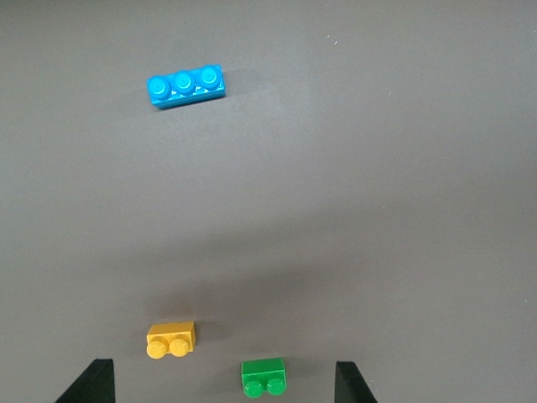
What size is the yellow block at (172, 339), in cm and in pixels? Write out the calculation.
Physical span ~ 6.6 cm
Opposite edges: (147, 342), (195, 338)
Apparent span = sqrt((195 - 147)**2 + (342 - 338)**2) = 48 px
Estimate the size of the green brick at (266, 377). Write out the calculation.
Physical span ~ 6.1 cm
Opposite edges: (243, 380), (285, 375)
Apparent span = sqrt((285 - 243)**2 + (380 - 375)**2) = 42 px
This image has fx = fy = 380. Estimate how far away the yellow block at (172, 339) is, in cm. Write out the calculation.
Distance = focal length * physical span / apparent span = 380 * 6.6 / 48 = 52.2 cm
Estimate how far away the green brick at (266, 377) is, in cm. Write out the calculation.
Distance = focal length * physical span / apparent span = 380 * 6.1 / 42 = 55.2 cm
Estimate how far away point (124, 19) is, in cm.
48.7
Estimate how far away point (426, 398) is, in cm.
60.2
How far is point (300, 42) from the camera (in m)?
0.50
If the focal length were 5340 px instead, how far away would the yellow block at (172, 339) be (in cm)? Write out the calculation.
Distance = focal length * physical span / apparent span = 5340 * 6.6 / 48 = 734.2 cm
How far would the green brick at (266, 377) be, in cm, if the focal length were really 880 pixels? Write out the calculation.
Distance = focal length * physical span / apparent span = 880 * 6.1 / 42 = 127.8 cm
